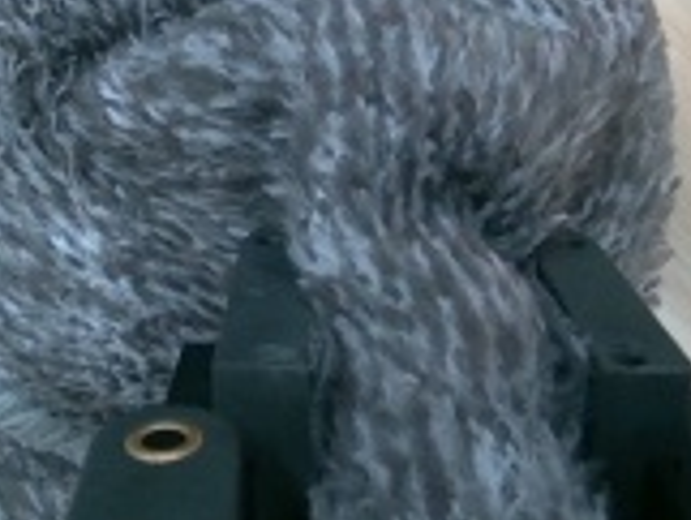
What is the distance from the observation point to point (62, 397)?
99mm

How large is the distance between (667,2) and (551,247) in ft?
0.32

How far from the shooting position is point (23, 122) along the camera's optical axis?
0.392 feet

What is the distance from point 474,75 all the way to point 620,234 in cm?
3.4

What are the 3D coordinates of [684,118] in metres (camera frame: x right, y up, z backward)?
(0.058, 0.024, -0.159)

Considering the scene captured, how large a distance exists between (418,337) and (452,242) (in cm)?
1.1

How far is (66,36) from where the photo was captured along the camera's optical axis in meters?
0.12

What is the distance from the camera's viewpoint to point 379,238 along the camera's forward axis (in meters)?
0.09

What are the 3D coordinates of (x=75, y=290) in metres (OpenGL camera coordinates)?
(-0.030, -0.003, -0.103)

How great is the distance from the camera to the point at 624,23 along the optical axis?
0.367 feet

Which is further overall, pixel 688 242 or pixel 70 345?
pixel 688 242

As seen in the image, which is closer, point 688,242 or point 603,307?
point 603,307

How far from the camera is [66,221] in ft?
0.36

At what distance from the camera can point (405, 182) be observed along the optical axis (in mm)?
88

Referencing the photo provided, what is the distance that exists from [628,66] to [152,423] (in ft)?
0.23

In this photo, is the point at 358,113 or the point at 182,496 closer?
the point at 182,496

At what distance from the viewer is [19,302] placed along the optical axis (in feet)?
0.34
